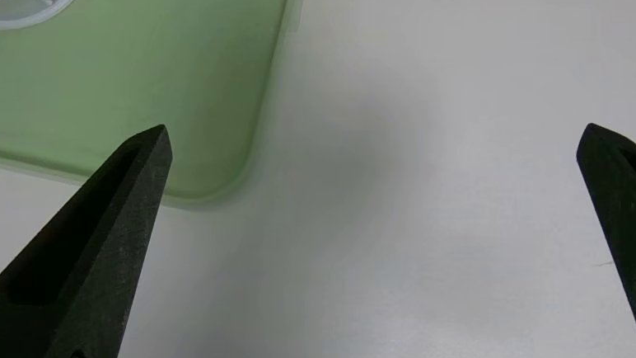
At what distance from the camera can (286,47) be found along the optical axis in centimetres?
30.6

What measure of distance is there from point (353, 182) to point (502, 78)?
0.102 meters

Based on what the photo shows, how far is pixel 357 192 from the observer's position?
0.957ft

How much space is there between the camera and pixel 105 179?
0.101m

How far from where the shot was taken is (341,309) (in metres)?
0.283

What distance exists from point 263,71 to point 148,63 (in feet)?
0.219

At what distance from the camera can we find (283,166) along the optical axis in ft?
0.971

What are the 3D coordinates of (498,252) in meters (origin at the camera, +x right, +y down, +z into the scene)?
(0.096, 0.039, 0.283)

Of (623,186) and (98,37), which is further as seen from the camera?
(98,37)

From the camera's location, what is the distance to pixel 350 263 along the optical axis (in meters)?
0.286

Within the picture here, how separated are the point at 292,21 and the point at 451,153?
118 mm

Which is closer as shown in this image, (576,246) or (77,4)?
(576,246)

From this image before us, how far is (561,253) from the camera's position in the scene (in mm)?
281

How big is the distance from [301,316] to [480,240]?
0.103m

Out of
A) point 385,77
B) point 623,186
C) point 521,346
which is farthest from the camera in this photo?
point 385,77

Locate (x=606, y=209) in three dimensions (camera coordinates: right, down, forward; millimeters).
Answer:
(56, 6, 102)

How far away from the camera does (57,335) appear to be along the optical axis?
0.225 ft

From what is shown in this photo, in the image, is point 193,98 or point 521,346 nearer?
point 521,346

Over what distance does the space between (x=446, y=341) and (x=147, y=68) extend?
223mm

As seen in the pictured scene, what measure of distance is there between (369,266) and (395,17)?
0.142 metres

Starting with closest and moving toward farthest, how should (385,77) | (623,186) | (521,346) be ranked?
1. (623,186)
2. (521,346)
3. (385,77)

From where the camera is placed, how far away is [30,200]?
0.987 ft

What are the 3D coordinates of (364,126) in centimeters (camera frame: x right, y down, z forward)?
(2.6, -2.9, 29.7)
